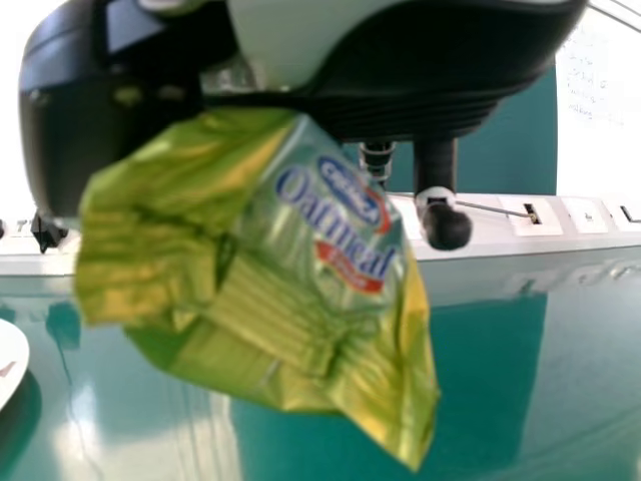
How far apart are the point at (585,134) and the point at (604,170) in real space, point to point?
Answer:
10.8 cm.
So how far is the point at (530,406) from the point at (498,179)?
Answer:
51.3 cm.
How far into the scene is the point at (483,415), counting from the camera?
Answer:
28.3 cm.
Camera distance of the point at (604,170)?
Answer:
78.9 cm.
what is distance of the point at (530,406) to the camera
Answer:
28.6 cm.
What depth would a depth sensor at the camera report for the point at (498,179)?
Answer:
70.1 cm.
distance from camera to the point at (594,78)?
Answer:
74.9 cm.
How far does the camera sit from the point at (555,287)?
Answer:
49.8 cm.
